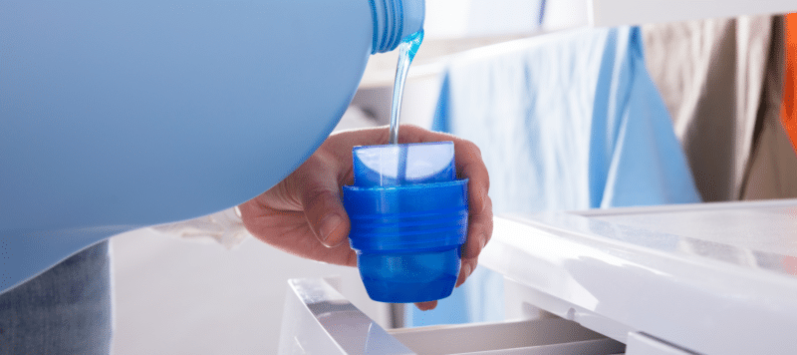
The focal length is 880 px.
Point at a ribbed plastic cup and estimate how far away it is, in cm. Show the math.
Location: (406, 219)
Opposite edges: (402, 146), (410, 301)
Apparent size = √((410 - 402)² + (301 - 146)²) = 155 px
True size ≈ 7.8 cm
Depth = focal length · true size / apparent size = 880 · 7.8 / 155 = 44.3 cm
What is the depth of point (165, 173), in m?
0.36
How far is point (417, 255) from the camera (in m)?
0.44
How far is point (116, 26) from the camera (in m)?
0.34
